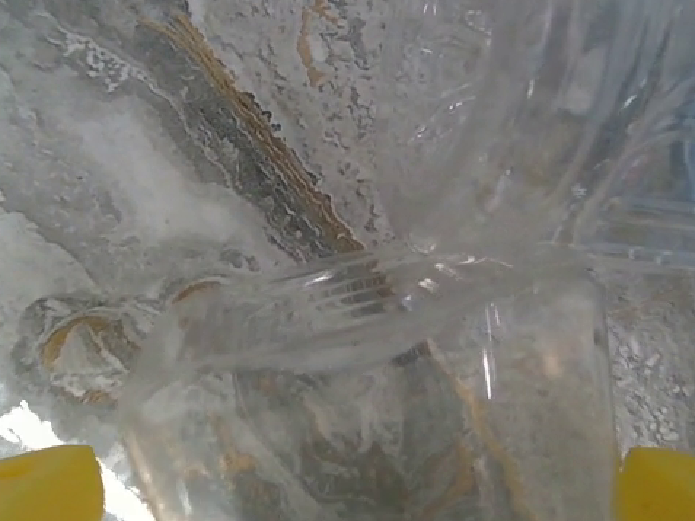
How far apart, point to point, are the spot at [70, 251] and the spot at [673, 104] in inches? Number only. Answer: 5.1
Camera distance of the spot at [70, 251] in inches? Number only. Answer: 4.3
Along the viewing direction, how far away is the spot at [673, 104] in inches? Number only. Answer: 4.9
How far from the camera would you say the spot at [124, 390] is in inches? Number only. Answer: 4.6
